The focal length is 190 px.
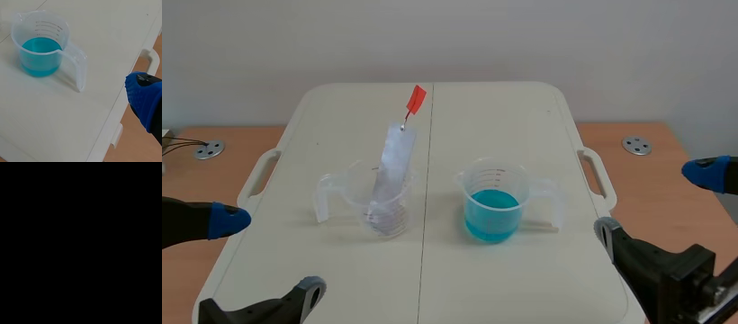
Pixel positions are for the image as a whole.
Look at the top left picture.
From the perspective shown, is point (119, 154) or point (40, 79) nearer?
point (40, 79)

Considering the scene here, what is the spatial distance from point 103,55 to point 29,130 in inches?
8.41

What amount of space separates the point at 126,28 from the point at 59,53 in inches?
9.43

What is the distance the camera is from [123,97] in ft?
1.174

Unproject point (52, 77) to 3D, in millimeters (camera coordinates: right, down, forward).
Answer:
(-53, -7, 353)

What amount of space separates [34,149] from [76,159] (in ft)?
0.216

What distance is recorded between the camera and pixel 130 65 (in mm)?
400

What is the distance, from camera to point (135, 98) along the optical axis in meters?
0.106

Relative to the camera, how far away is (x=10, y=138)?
0.286 meters

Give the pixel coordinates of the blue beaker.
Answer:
(41,40)

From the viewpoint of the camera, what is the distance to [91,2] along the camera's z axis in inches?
19.00

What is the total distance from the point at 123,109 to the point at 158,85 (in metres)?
0.262

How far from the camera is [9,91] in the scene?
325 millimetres

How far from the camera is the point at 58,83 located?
1.146 ft

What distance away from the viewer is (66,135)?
0.305 metres

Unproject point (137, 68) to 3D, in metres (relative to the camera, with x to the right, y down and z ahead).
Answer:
(0.127, -0.028, 0.433)
